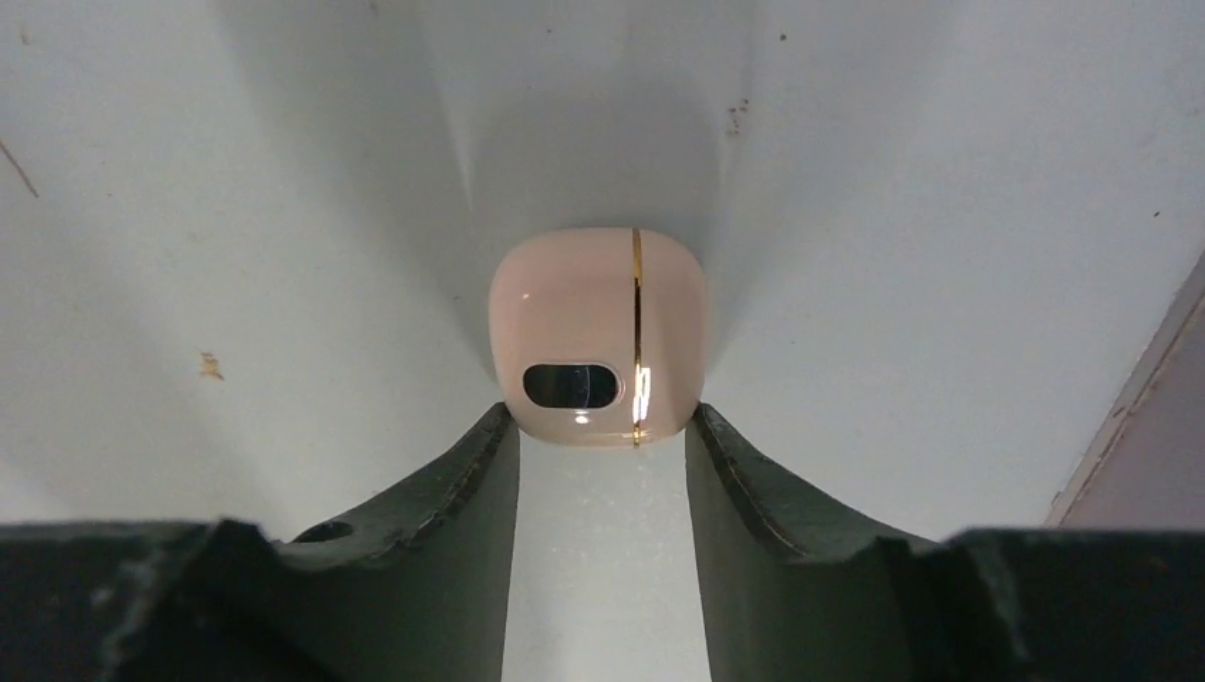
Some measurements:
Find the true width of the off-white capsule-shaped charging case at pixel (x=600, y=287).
41 mm or so.

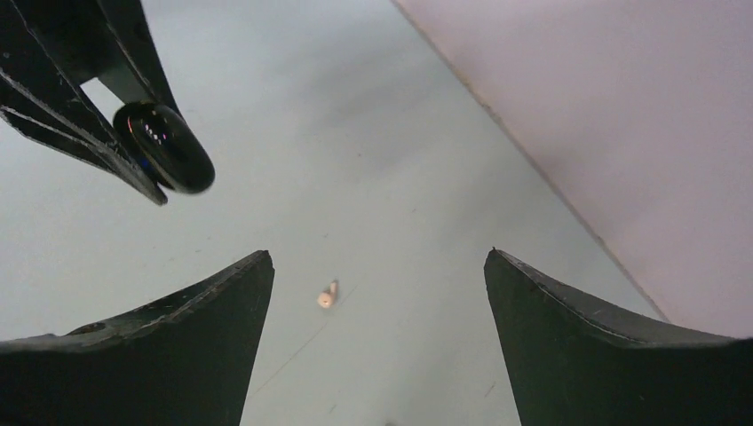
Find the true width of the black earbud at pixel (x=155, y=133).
30 mm or so.

